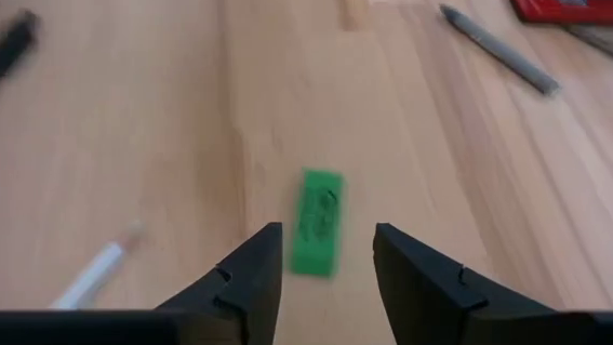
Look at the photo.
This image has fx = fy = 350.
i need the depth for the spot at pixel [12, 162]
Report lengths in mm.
160 millimetres
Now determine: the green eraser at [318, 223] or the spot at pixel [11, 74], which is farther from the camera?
the spot at pixel [11, 74]
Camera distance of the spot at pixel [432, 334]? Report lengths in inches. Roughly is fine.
3 inches
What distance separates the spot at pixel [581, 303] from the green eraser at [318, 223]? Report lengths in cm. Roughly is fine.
12 centimetres
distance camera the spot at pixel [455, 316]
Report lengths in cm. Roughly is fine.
6 centimetres
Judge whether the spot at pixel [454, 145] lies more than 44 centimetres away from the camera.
nope
